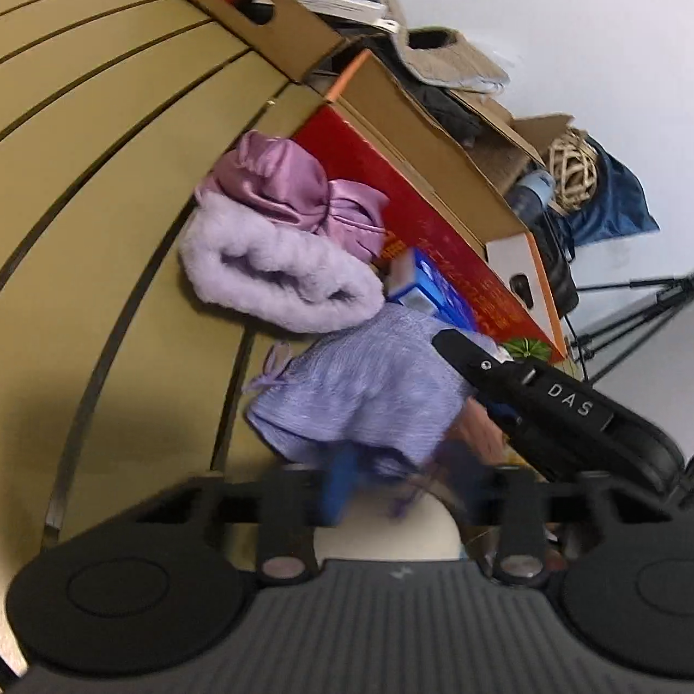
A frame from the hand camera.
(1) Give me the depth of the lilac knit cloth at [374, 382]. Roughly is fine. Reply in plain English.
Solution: The camera is separated from the lilac knit cloth at [374, 382] by 18 centimeters.
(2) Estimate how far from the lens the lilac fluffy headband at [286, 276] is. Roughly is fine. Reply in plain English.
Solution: The image puts the lilac fluffy headband at [286, 276] at a depth of 18 centimeters.
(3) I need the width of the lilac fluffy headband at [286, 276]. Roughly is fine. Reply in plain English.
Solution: The lilac fluffy headband at [286, 276] is approximately 4 centimeters in width.
